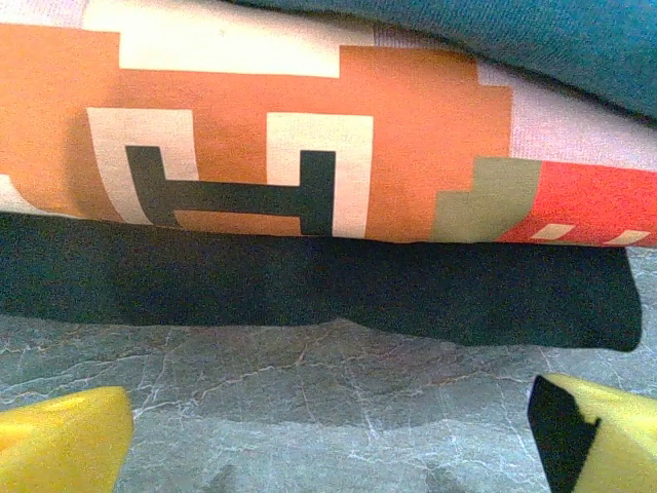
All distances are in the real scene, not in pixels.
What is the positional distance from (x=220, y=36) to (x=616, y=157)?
85 mm

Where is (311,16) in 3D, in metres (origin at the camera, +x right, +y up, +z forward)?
(-0.002, 0.046, 0.079)

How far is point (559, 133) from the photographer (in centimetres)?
8.3

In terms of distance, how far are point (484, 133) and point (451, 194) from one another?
14mm

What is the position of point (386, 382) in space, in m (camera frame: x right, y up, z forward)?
(0.024, -0.051, 0.152)

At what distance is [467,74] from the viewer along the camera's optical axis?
0.267 ft

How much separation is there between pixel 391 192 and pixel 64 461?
0.08m

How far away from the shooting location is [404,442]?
5.52 inches

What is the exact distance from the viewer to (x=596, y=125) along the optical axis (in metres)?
0.08

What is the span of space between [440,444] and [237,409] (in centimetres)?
7.3

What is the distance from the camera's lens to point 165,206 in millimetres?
89

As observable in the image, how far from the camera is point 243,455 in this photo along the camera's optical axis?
0.455 ft

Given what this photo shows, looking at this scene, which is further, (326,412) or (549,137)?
(326,412)

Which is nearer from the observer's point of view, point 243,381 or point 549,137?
point 549,137

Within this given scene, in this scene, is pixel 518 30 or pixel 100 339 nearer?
pixel 518 30

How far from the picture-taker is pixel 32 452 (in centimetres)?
6.4

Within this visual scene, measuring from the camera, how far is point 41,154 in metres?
0.08
